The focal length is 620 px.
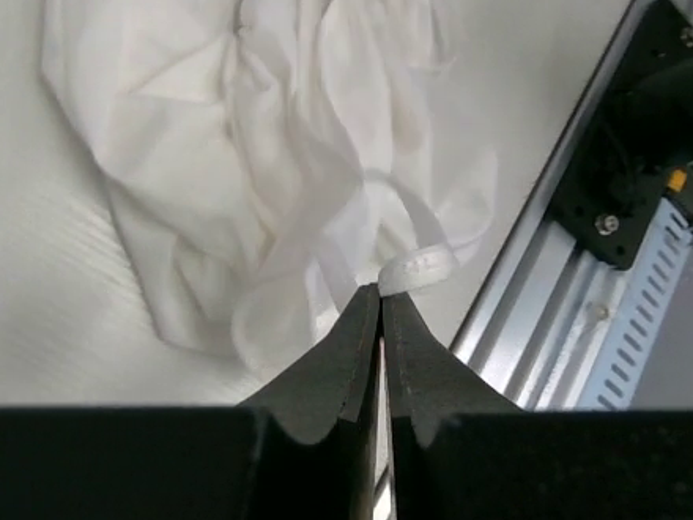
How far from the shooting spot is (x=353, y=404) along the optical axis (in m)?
0.081

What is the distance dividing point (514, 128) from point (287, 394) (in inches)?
12.34

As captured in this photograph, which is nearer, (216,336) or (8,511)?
(8,511)

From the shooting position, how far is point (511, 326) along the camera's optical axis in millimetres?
347

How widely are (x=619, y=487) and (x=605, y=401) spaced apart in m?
0.377

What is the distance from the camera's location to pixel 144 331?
0.888 ft

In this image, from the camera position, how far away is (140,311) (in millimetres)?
271

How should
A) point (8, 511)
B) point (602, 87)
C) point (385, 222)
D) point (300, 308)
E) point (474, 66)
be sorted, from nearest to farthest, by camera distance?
point (8, 511) < point (300, 308) < point (385, 222) < point (474, 66) < point (602, 87)

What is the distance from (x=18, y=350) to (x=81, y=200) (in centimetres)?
6.4

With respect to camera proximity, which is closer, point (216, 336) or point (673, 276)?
point (216, 336)

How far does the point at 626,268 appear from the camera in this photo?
37.7cm

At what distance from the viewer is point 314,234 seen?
0.855ft

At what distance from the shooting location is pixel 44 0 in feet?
0.862

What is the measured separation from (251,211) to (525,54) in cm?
20.5

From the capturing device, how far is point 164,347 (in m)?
0.274

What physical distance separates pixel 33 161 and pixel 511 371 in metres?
0.257

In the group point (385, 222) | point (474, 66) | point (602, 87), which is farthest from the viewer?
point (602, 87)

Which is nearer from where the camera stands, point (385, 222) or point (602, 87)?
point (385, 222)

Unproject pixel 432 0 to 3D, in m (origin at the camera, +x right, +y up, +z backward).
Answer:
(0.049, 0.149, -0.345)

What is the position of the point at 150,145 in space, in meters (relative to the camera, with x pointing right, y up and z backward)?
(-0.083, 0.049, -0.265)

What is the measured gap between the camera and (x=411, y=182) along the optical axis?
289 mm

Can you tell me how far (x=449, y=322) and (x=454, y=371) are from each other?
0.244 metres

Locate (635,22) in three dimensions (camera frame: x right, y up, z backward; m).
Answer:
(0.205, 0.168, -0.415)
